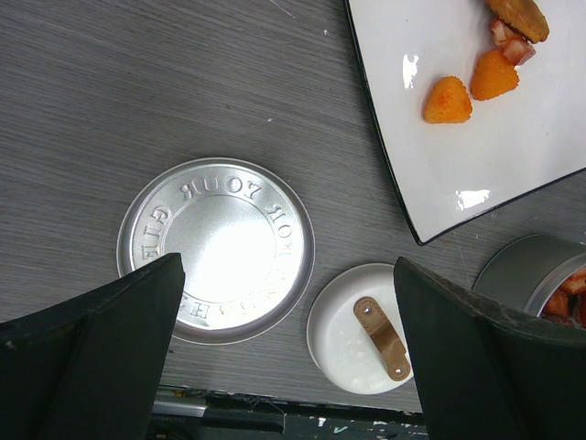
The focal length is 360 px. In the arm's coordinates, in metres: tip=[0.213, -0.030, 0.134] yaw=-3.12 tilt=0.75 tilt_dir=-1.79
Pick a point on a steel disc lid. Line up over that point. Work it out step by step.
Steel disc lid: pixel (236, 224)
Spot straight below the gripper: (252, 219)
Error right in the image ≈ -0.012 m
Error up in the image ≈ -0.003 m
Image right, in the arm's axes = (cos(yaw), sin(yaw)) = (cos(-3.12), sin(-3.12)) = (-1.000, -0.022)
Image up, in the arm's axes = (-sin(yaw), cos(yaw)) = (0.022, -1.000)
Move = error right × image right + error up × image up = -0.012 × (-1.000, -0.022) + (-0.003) × (0.022, -1.000) = (0.012, 0.003) m
Target = tip + move = (0.213, -0.030) + (0.012, 0.003) = (0.225, -0.027) m
Distance to move = √(0.012² + 0.003²) = 0.012 m
Lined up before the move (within 0.02 m)? 0.012 < 0.02, so yes
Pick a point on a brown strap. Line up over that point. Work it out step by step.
Brown strap: pixel (373, 320)
Spot straight below the gripper: (252, 219)
Error right in the image ≈ 0.088 m
Error up in the image ≈ -0.075 m
Image right, in the arm's axes = (cos(yaw), sin(yaw)) = (cos(-3.12), sin(-3.12)) = (-1.000, -0.022)
Image up, in the arm's axes = (-sin(yaw), cos(yaw)) = (0.022, -1.000)
Move = error right × image right + error up × image up = 0.088 × (-1.000, -0.022) + (-0.075) × (0.022, -1.000) = (-0.090, 0.073) m
Target = tip + move = (0.213, -0.030) + (-0.090, 0.073) = (0.123, 0.043) m
Distance to move = √((-0.090)² + 0.073²) = 0.116 m
Lined up before the move (within 0.02 m)? 0.116 ≥ 0.02, so no
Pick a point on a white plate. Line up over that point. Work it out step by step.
White plate: pixel (456, 171)
Spot straight below the gripper: (252, 219)
Error right in the image ≈ 0.158 m
Error up in the image ≈ 0.037 m
Image right, in the arm's axes = (cos(yaw), sin(yaw)) = (cos(-3.12), sin(-3.12)) = (-1.000, -0.022)
Image up, in the arm's axes = (-sin(yaw), cos(yaw)) = (0.022, -1.000)
Move = error right × image right + error up × image up = 0.158 × (-1.000, -0.022) + 0.037 × (0.022, -1.000) = (-0.157, -0.040) m
Target = tip + move = (0.213, -0.030) + (-0.157, -0.040) = (0.056, -0.070) m
Distance to move = √((-0.157)² + (-0.040)²) = 0.162 m
Lined up before the move (within 0.02 m)? 0.162 ≥ 0.02, so no
